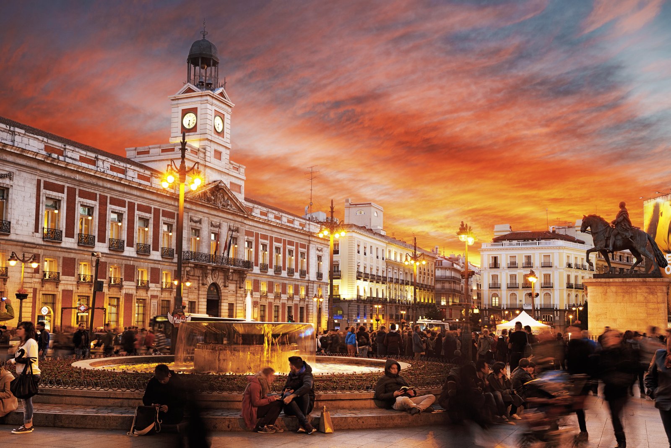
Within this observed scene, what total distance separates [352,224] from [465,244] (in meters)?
49.9

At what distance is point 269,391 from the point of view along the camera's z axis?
10047mm

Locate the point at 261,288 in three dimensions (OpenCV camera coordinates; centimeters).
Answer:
(-626, 543, 5503)

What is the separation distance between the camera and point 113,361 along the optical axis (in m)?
17.1

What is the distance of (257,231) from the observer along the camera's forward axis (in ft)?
180

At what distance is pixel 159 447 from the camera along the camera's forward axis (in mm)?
8438

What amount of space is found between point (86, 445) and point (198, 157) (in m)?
41.5

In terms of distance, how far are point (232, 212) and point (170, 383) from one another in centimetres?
4295

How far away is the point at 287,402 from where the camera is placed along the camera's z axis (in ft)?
31.7

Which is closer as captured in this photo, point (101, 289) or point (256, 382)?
point (256, 382)

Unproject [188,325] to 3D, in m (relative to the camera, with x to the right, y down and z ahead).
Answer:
(-3.29, 2.27, 14.65)

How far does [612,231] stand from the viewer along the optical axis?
73.3ft

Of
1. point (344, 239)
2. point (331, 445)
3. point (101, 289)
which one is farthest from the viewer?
point (344, 239)

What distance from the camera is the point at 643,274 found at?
21.7 m

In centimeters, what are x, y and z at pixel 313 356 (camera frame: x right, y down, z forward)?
(-54, 326, 1609)

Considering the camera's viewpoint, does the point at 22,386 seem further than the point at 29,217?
No

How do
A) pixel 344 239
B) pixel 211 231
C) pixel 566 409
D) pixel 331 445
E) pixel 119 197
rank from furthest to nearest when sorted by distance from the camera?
pixel 344 239 → pixel 211 231 → pixel 119 197 → pixel 331 445 → pixel 566 409

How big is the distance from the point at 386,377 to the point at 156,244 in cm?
3434

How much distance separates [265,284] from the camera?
183ft

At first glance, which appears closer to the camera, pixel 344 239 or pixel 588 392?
pixel 588 392

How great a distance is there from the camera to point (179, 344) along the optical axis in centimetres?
1532

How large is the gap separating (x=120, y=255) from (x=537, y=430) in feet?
117

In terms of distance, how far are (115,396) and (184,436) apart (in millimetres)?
4552
